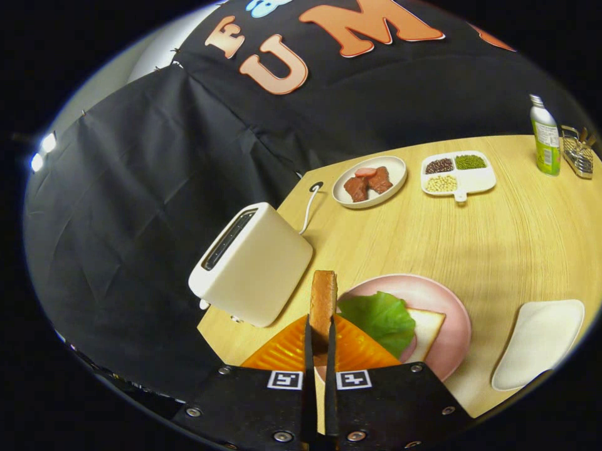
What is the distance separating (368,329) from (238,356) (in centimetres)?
29.4

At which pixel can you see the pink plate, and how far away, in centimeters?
(448, 300), 17.4 centimeters

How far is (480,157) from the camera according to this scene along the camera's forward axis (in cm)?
28.9

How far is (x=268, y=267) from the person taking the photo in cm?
33.9

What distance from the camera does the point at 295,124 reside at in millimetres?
884

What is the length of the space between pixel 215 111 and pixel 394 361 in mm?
1236

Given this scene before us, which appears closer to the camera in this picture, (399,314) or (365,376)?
(365,376)

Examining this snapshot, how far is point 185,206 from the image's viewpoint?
859 millimetres

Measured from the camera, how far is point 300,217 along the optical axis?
1.942ft

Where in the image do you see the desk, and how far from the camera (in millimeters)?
(478, 238), 216 millimeters

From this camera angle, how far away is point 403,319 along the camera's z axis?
7.49 inches

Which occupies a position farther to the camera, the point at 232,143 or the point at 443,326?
the point at 232,143

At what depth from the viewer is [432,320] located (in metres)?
0.171

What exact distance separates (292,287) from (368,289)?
15.9 cm

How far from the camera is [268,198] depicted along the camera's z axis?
113.7 cm

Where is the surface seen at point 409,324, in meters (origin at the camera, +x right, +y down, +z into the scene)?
(0.119, 0.128, 0.183)

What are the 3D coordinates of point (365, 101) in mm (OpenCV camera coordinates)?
(207, -497, 565)

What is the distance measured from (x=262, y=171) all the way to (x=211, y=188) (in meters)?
0.302

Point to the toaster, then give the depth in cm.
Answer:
(249,263), 31.5 cm
